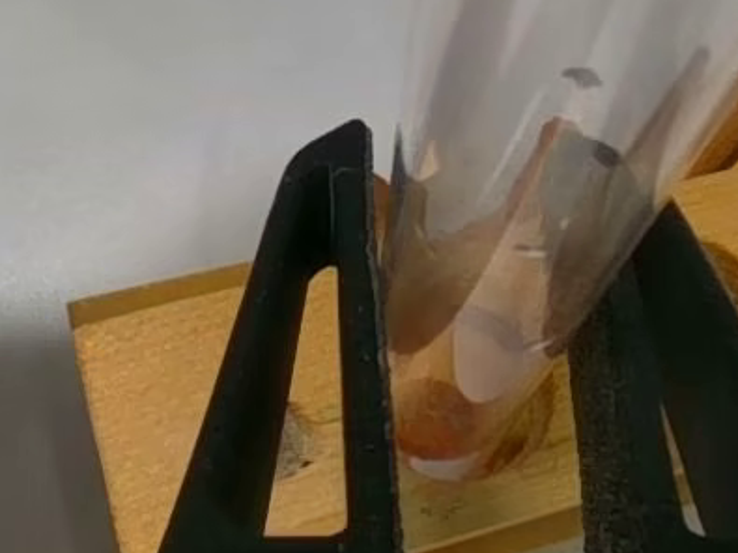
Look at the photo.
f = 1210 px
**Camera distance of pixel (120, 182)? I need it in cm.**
23.7 centimetres

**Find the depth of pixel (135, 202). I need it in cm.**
23.6 centimetres

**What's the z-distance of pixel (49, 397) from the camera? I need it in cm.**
22.2 centimetres

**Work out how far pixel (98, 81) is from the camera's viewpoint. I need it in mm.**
244 millimetres

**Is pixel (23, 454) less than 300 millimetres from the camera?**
yes

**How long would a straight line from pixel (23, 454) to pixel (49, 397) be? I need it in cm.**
1.1 centimetres

